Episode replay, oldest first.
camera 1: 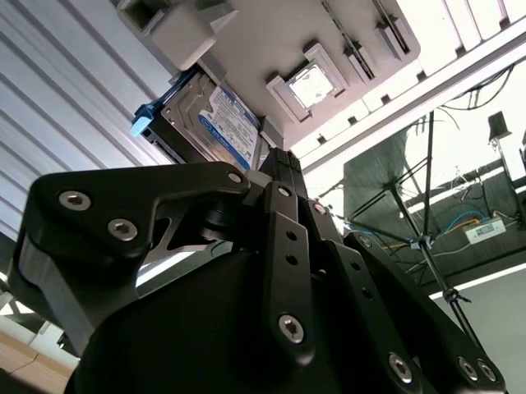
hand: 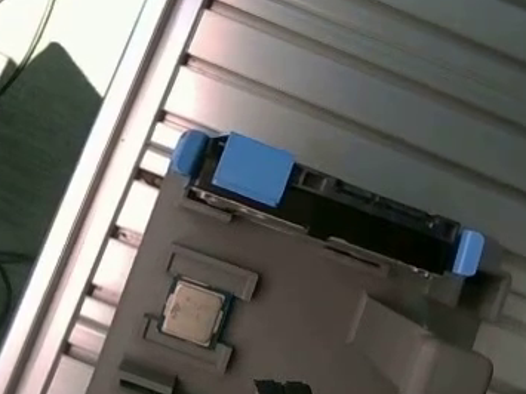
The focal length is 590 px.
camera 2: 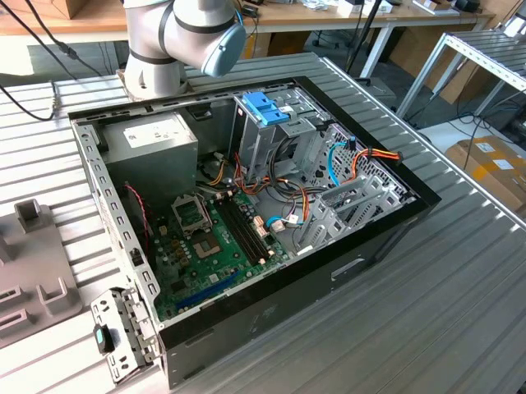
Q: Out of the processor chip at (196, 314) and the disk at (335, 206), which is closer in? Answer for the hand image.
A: disk
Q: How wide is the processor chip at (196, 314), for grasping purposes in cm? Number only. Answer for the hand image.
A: 3.4
